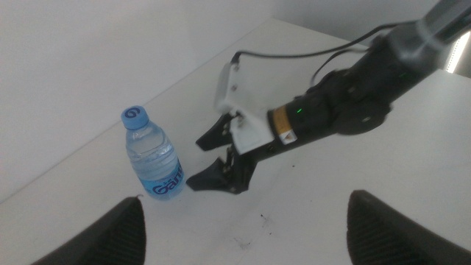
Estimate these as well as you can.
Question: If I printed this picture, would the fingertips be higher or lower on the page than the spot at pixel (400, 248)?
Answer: higher

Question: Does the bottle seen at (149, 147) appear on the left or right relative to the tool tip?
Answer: left

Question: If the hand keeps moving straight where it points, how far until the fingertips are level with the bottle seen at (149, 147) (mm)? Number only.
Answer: 301

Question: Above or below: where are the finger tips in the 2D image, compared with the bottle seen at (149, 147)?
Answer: below

